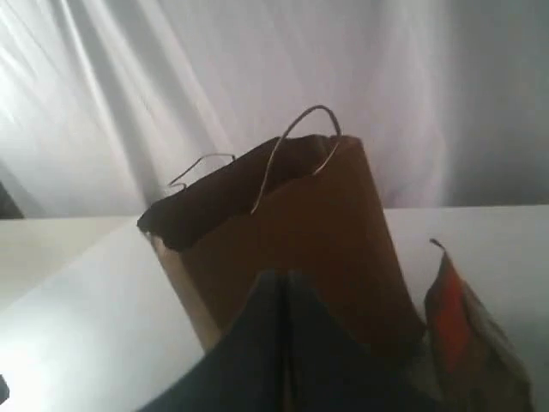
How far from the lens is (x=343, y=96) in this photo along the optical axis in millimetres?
852

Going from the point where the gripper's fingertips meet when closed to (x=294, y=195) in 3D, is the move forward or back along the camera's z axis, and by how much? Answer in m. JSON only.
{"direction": "forward", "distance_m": 0.247}

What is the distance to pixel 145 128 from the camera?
1.24 meters

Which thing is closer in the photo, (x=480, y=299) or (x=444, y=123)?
(x=480, y=299)

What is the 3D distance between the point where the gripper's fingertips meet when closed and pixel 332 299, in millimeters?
300

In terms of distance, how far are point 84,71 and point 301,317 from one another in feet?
4.02

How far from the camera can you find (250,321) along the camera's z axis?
0.290 ft

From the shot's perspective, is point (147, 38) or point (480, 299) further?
point (147, 38)

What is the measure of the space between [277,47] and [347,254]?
1.913 ft

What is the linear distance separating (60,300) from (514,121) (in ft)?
3.22

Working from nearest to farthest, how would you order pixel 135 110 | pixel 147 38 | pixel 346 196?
pixel 346 196 → pixel 147 38 → pixel 135 110

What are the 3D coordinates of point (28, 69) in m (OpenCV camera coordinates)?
(-0.733, -0.355, 1.278)

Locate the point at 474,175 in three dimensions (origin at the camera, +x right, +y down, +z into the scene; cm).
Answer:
(36.6, -2.2, 77.5)

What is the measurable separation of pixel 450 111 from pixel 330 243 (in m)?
0.47

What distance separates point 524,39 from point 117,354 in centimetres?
79.9

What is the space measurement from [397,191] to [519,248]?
12.85 inches

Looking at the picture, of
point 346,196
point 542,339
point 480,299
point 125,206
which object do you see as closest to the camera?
point 346,196

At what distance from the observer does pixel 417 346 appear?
492 millimetres

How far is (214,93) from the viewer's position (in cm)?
103.0

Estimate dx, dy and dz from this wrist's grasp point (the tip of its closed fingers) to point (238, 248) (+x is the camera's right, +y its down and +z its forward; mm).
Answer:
(-31, 17, 230)

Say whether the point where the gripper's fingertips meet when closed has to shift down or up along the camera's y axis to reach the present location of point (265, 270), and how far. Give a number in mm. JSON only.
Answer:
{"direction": "down", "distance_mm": 38}

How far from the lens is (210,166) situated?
3.839 ft

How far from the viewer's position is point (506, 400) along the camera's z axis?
322mm

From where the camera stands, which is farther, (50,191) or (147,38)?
(50,191)

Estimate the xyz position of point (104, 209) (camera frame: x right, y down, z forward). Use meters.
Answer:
(-0.625, 0.078, 1.568)

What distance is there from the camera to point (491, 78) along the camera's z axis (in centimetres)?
67.7

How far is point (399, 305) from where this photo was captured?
17.98 inches
